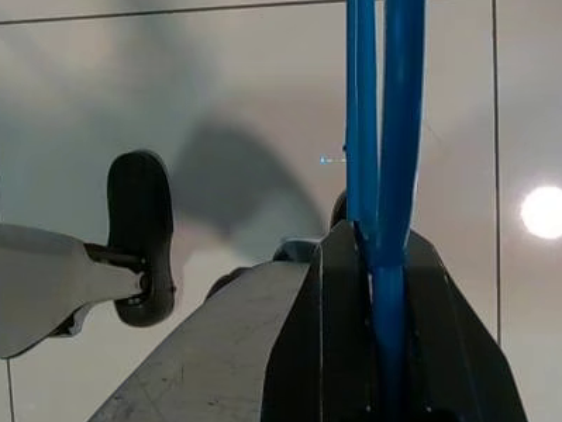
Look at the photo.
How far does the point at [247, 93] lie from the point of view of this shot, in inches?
23.8 inches
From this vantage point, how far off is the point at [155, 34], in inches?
24.3 inches
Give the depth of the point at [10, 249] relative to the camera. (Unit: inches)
15.6 inches
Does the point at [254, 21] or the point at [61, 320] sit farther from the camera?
The point at [254, 21]
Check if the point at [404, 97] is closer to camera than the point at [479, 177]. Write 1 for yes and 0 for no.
1
